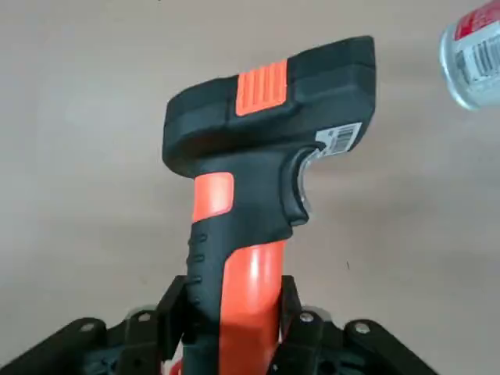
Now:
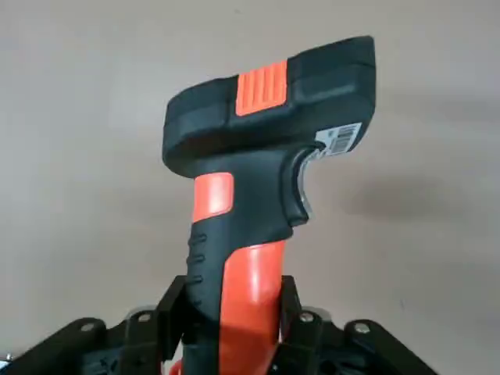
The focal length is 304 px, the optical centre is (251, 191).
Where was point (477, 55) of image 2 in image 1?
[368, 11]
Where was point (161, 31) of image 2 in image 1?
[73, 19]
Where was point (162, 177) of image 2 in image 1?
[92, 164]
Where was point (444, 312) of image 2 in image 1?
[376, 252]
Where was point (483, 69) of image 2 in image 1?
[374, 23]
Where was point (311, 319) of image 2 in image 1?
on the gripper
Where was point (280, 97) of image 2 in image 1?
moved
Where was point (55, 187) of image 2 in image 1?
out of view
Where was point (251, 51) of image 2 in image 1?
[164, 29]
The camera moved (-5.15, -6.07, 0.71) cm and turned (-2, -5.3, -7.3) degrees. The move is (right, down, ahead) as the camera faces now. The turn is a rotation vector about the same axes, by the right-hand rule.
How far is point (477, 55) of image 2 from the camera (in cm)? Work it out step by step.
Match in image 1: (368, 11)
Lens distortion: small
With the camera's turn undone = (368, 11) rotated by (2, 5.3, 7.3) degrees = (429, 7)
Parallax in x = 429 - 477 = -48 px
Pixels from centre = 429 - 251 = 178 px
Depth = (focal length × move right - pixels from centre × move ahead) / parallax = (304 × (-5.15) - 178 × 0.71) / (-48) = (-1565.6 - 126.38) / (-48) = -1691.98 / (-48) = 35.2 cm
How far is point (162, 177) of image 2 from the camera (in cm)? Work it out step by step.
Match in image 1: (92, 164)
Lens distortion: small
With the camera's turn undone = (92, 164) rotated by (2, 5.3, 7.3) degrees = (131, 137)
Parallax in y = 137 - 177 = -40 px
Pixels from centre = 137 - 191 = -54 px
Depth = (focal length × move down - pixels from centre × move ahead) / parallax = (304 × (-6.07) - (-54) × 0.71) / (-40) = (-1845.28 - (-38.34)) / (-40) = -1806.94 / (-40) = 45.2 cm
